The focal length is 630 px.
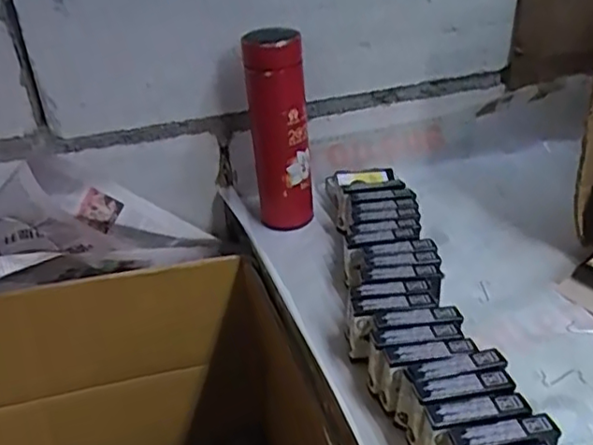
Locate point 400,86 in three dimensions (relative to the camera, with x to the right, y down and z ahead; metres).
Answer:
(0.144, -0.188, 0.869)

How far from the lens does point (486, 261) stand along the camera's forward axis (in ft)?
2.30

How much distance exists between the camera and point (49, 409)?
76.3cm

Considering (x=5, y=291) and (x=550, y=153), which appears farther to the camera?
(x=550, y=153)

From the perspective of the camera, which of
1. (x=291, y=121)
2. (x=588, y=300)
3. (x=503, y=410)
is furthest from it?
(x=291, y=121)

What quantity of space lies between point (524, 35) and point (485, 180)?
0.22 metres

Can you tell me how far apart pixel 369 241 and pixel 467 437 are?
0.839 ft

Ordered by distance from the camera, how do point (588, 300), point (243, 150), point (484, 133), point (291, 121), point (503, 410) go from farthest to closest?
1. point (484, 133)
2. point (243, 150)
3. point (291, 121)
4. point (588, 300)
5. point (503, 410)

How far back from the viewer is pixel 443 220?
2.533 feet

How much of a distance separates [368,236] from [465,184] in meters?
0.27

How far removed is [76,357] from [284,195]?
31.1cm

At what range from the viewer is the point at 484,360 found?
18.63 inches

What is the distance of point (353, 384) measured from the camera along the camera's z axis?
0.53m

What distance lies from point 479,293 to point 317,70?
0.35 m

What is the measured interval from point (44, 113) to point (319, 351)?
40.3cm

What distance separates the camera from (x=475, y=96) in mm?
892

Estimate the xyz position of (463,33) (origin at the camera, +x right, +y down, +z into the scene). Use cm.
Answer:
(22.8, -25.9, 86.1)

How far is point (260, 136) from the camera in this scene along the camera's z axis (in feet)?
2.53

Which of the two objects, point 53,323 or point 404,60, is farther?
point 404,60

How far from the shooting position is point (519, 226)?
2.463ft

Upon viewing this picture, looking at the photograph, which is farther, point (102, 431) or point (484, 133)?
point (484, 133)

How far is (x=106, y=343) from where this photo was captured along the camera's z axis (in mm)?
746

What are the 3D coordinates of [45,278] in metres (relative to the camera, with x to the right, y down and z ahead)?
(-0.275, 0.061, 0.689)
